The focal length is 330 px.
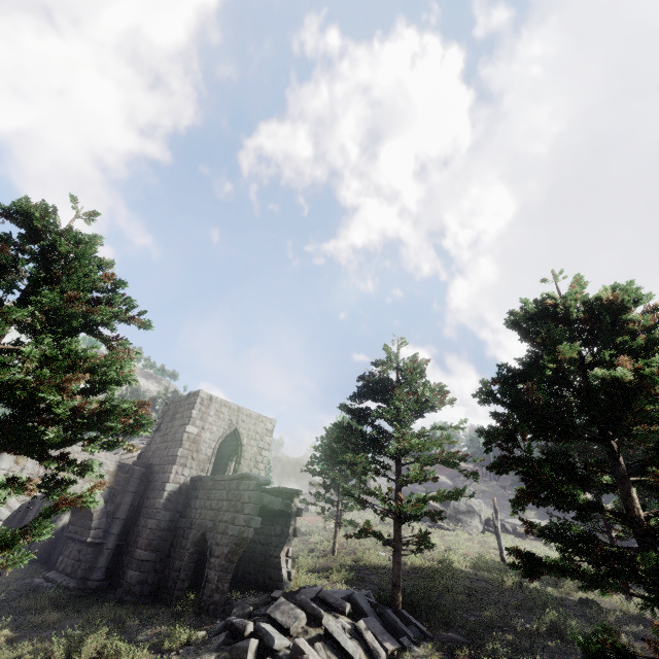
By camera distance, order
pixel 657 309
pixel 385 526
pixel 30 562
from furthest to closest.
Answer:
pixel 385 526, pixel 30 562, pixel 657 309

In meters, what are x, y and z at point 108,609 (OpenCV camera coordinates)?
(-8.39, 10.63, 12.52)

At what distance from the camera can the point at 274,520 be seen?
16594mm

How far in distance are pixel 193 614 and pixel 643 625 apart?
18.7 m

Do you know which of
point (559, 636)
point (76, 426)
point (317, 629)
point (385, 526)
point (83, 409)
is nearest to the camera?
point (76, 426)

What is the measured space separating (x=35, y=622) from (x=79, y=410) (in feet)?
40.4

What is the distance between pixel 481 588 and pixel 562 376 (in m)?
15.5

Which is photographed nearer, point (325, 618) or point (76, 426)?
point (76, 426)

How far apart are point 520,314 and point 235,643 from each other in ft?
41.6

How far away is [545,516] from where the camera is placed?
57.0m

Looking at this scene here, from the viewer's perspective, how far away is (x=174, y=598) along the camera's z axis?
546 inches

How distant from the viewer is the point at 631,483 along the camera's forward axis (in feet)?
21.2

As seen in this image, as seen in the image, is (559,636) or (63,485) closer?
(63,485)

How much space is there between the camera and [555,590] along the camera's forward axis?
1836 cm

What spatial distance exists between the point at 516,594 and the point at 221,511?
15.2m

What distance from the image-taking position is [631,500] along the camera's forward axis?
20.5ft

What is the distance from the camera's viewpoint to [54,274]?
6027 millimetres

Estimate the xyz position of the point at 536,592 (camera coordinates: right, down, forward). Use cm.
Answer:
(1016, 1289, 1614)

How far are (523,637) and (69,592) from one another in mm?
18252

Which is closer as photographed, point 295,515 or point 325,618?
point 325,618

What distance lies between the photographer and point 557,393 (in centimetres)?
806

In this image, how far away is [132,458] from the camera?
25500mm

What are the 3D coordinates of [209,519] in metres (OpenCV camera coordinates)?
(-5.43, 8.59, 14.91)
